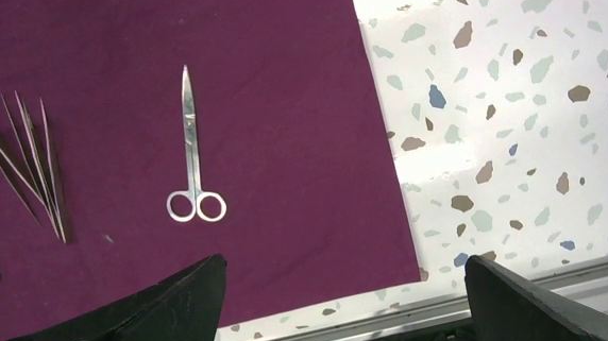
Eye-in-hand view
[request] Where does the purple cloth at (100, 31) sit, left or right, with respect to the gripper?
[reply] Left.
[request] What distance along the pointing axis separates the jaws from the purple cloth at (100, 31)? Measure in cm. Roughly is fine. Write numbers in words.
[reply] Twenty-five centimetres.
